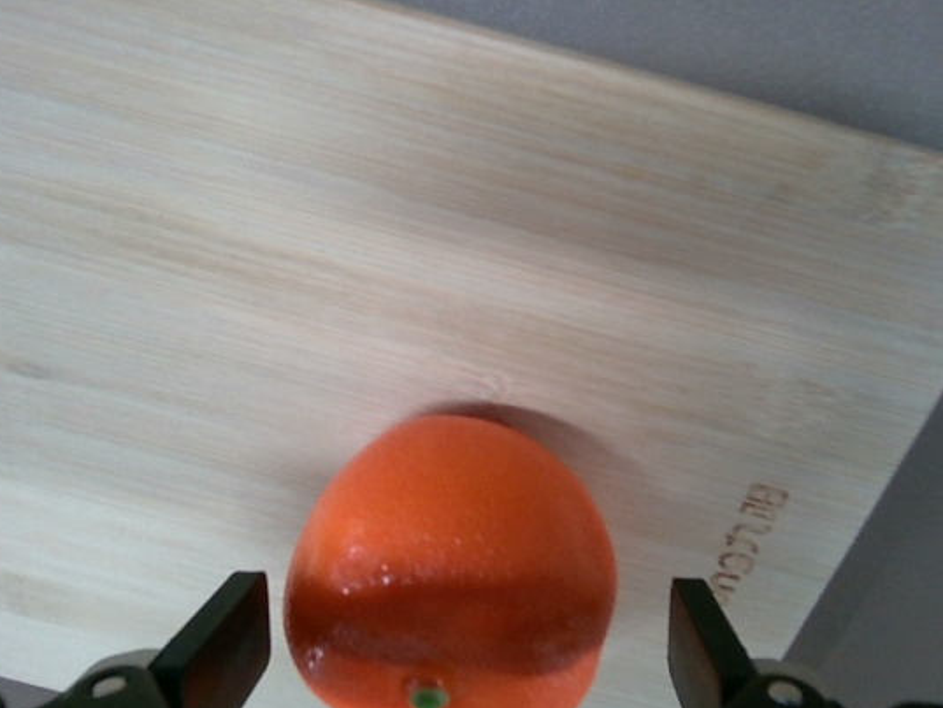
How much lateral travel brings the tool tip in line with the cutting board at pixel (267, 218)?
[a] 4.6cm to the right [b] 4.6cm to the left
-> b
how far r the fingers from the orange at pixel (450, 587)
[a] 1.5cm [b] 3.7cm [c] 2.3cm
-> b
